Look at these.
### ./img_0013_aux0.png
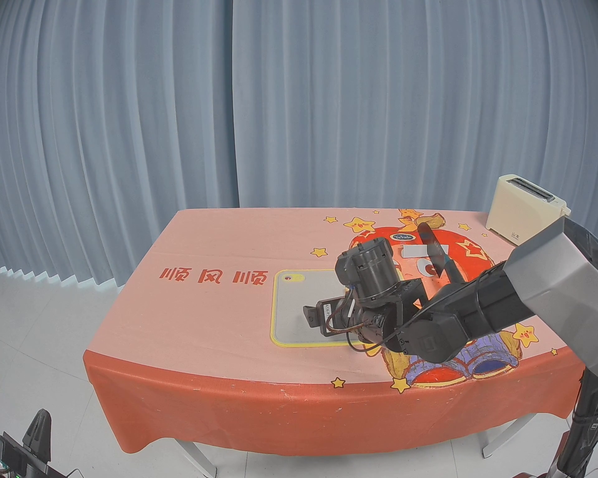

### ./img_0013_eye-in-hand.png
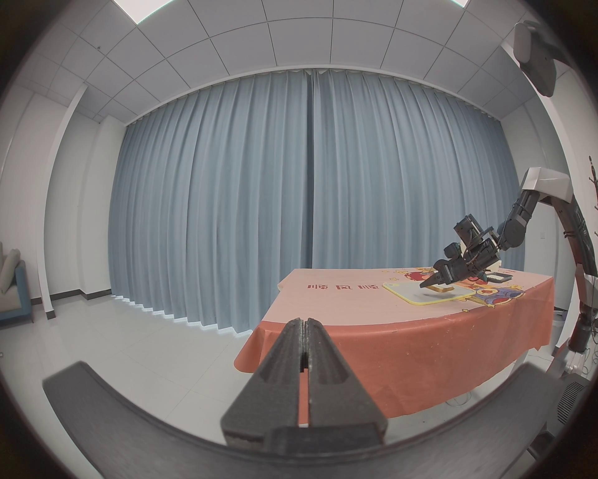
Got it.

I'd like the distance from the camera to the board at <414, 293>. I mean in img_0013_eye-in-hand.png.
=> 0.39 meters.
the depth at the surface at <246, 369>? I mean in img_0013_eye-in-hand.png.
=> 0.27 meters.
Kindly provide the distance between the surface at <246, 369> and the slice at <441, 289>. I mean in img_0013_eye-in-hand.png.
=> 0.55 meters.
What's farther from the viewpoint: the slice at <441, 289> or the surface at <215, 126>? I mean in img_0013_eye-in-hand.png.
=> The surface at <215, 126>.
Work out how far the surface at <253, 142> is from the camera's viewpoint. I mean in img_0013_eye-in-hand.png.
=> 1.38 meters.
